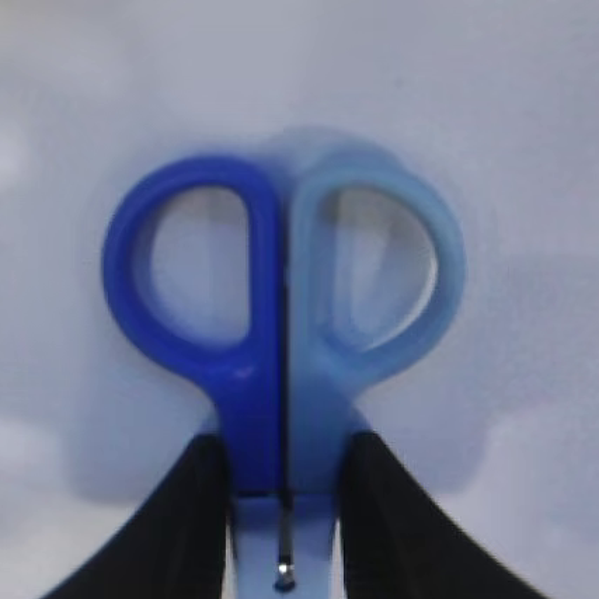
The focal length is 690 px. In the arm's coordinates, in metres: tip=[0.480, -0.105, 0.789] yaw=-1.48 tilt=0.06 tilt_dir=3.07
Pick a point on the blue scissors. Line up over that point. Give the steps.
Blue scissors: at (281, 330)
Going straight down, the gripper lands at: (279, 454)
Offset right in the image ≈ 0.001 m
Offset up in the image ≈ 0.028 m
Image right, in the arm's axes = (cos(yaw), sin(yaw)) = (cos(-1.48), sin(-1.48)) = (0.091, -0.996)
Image up, in the arm's axes = (-sin(yaw), cos(yaw)) = (0.996, 0.091)
Move = offset right * image right + offset up * image up = 0.001 * (0.091, -0.996) + 0.028 * (0.996, 0.091) = (0.028, 0.002) m
Goal = tip + move = (0.480, -0.105) + (0.028, 0.002) = (0.508, -0.103) m
Distance to move = sqrt(0.028^2 + 0.002^2) = 0.028 m
Lined up already (within 0.02 m)? 0.028 >= 0.02, so no
